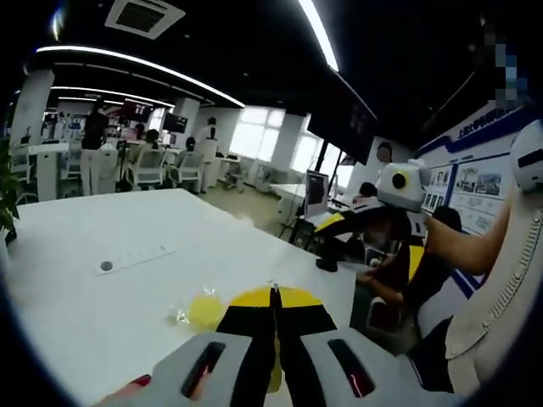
Looking through the camera, point <185, 186> is about 3.4 m away.
The scene depth at point <329, 296> is 0.5 m.
Of point <210, 203> and point <280, 274>, the camera is farther from point <210, 203>.
The 3D distance between point <210, 203> and point <234, 118> comes to 3.7 m.
The distance from the camera to point <401, 180> is 0.2 m.
A string stretched from point <401, 180> to point <226, 178> would measure 4.9 m.
Going straight from point <329, 296> to point <185, 186> covers 3.6 m.
